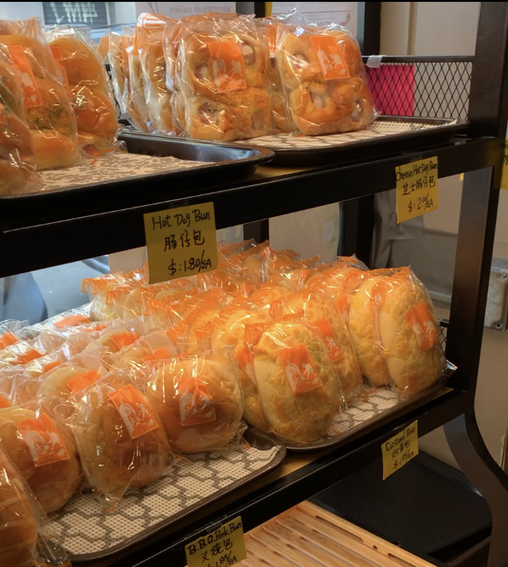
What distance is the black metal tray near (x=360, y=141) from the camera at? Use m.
It's roughly 1.336 meters from the lens.
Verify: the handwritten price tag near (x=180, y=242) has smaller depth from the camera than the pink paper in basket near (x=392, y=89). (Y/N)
Y.
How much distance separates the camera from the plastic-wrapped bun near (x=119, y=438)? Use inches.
Its depth is about 48.8 inches.
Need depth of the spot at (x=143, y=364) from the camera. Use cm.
It's roughly 136.7 centimeters from the lens.
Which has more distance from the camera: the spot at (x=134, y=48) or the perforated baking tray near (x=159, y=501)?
The spot at (x=134, y=48) sits farther back.
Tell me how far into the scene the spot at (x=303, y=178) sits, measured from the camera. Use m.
It's roughly 1.242 meters from the lens.
